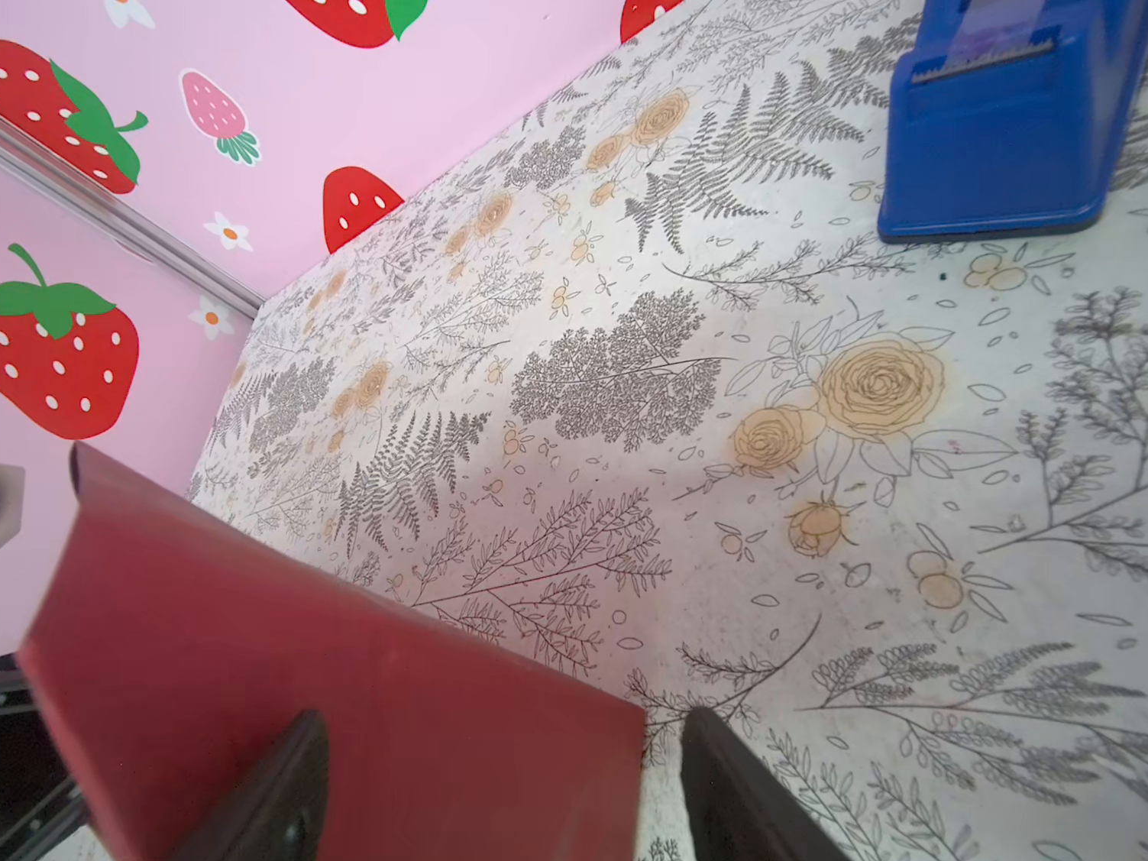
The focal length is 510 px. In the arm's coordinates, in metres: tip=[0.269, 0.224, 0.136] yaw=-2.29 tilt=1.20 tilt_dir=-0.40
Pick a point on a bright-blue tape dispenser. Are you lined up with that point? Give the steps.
Bright-blue tape dispenser: pixel (1004, 119)
Going straight down, the gripper lands at: (732, 780)
Gap right in the image ≈ 0.140 m
Gap up in the image ≈ 0.151 m
Image right, in the arm's axes = (cos(yaw), sin(yaw)) = (cos(-2.29), sin(-2.29)) = (-0.659, -0.752)
Image up, in the arm's axes = (-sin(yaw), cos(yaw)) = (0.752, -0.659)
Move = gap right × image right + gap up × image up = 0.140 × (-0.659, -0.752) + 0.151 × (0.752, -0.659) = (0.021, -0.205) m
New position = tip + move = (0.269, 0.224) + (0.021, -0.205) = (0.290, 0.019) m
Length of the move = √(0.021² + (-0.205)²) = 0.206 m
Lined up (within 0.02 m)? 0.206 ≥ 0.02, so no
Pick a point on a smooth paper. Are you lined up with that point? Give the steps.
Smooth paper: pixel (297, 635)
Going straight down, the gripper lands at: (732, 780)
Gap right in the image ≈ -0.027 m
Gap up in the image ≈ 0.017 m
Image right, in the arm's axes = (cos(yaw), sin(yaw)) = (cos(-2.29), sin(-2.29)) = (-0.659, -0.752)
Image up, in the arm's axes = (-sin(yaw), cos(yaw)) = (0.752, -0.659)
Move = gap right × image right + gap up × image up = -0.027 × (-0.659, -0.752) + 0.017 × (0.752, -0.659) = (0.031, 0.009) m
New position = tip + move = (0.269, 0.224) + (0.031, 0.009) = (0.300, 0.233) m
Length of the move = √(0.031² + 0.009²) = 0.032 m
Lined up (within 0.02 m)? 0.032 ≥ 0.02, so no
